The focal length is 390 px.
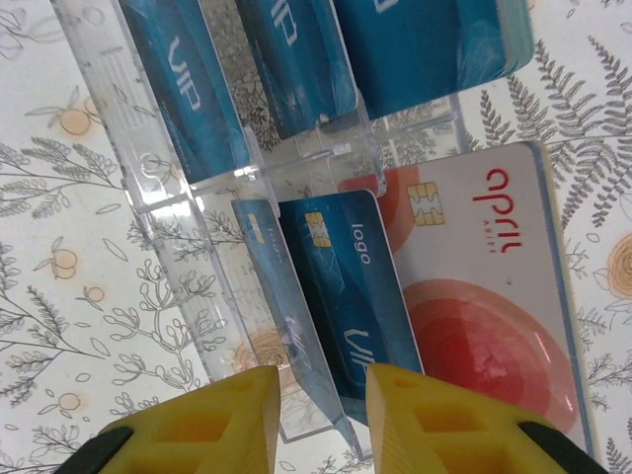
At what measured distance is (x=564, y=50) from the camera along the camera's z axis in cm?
19.4

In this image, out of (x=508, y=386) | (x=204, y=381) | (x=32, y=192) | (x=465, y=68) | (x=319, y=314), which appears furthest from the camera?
(x=204, y=381)

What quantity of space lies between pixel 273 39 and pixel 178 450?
0.101 meters

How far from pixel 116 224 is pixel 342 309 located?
116mm

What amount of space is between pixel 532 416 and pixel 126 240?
0.167 meters

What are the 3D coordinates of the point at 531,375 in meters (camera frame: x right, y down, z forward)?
(0.052, 0.034, 0.093)

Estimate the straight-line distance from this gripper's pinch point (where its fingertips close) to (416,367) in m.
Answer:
0.028

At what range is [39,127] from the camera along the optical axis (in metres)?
0.160

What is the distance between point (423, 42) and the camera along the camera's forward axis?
0.263ft

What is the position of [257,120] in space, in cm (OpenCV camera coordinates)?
(-2.8, -5.2, 17.4)

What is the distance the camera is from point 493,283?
91 millimetres

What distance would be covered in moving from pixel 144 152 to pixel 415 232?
0.128 meters

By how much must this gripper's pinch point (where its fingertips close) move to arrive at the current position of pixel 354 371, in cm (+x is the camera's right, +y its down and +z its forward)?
(1.0, 0.7, 3.0)

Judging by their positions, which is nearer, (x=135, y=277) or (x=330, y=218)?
(x=330, y=218)

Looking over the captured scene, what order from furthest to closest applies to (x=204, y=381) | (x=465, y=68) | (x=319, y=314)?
1. (x=204, y=381)
2. (x=319, y=314)
3. (x=465, y=68)

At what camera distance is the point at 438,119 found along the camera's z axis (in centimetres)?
18.9

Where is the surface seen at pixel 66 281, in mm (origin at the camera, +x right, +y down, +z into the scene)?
(-114, 20, 173)

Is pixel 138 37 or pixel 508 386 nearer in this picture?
pixel 508 386

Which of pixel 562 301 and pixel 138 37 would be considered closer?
pixel 562 301

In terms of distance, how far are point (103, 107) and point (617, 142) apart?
26.0 cm

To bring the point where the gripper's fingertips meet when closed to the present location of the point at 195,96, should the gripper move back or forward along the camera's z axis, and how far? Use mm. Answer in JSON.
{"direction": "forward", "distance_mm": 24}

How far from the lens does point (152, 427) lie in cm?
6.4

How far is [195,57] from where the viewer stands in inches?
4.35

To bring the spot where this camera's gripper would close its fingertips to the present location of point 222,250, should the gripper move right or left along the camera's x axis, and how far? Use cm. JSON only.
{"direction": "left", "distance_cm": 4.7}

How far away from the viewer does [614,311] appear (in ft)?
0.746

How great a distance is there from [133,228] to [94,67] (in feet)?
0.228

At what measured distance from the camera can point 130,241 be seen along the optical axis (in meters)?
0.174
